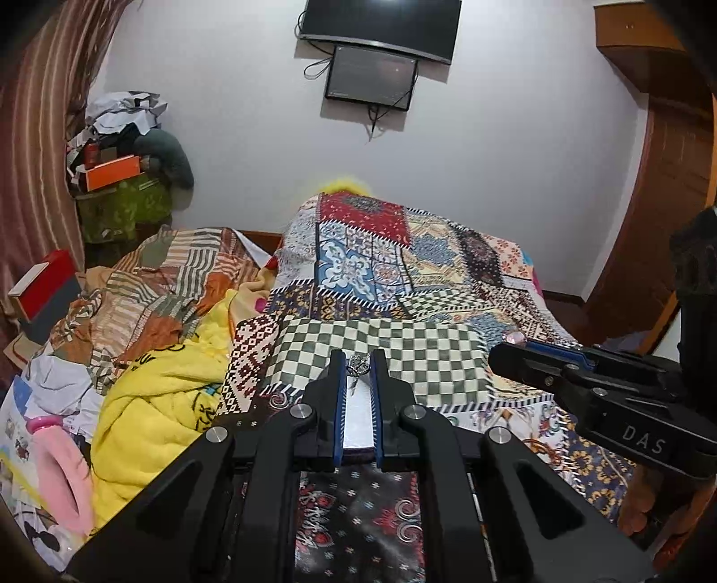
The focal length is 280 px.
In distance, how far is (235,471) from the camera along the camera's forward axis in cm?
5.8

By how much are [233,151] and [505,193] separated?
1.513 meters

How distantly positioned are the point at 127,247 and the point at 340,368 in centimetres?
141.3

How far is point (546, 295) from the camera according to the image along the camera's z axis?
71.11 inches

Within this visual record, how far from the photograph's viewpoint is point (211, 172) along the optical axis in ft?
4.036

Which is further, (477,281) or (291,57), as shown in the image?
(291,57)

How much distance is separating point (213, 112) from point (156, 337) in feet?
3.948

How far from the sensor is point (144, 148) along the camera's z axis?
0.847m

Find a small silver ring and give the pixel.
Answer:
(360, 366)

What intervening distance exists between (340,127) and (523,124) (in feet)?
3.327

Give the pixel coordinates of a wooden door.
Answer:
(663,202)

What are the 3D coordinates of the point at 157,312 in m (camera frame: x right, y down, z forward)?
(-0.466, 0.055, 0.511)

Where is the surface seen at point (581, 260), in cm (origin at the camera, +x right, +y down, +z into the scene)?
(175.6, -22.1, 164.6)

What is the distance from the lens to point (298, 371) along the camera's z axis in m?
0.270

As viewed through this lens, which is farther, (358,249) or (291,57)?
(291,57)

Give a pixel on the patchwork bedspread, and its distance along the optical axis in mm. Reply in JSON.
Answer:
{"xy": [403, 359], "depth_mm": 316}

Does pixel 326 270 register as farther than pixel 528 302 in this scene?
No

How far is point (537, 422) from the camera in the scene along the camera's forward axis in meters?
0.245

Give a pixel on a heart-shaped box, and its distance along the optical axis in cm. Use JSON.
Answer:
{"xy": [357, 426], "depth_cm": 21.8}

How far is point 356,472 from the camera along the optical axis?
0.656 feet

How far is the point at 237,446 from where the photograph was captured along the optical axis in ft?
0.206

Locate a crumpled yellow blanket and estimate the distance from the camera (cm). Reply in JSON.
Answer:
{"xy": [157, 404], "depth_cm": 24.1}
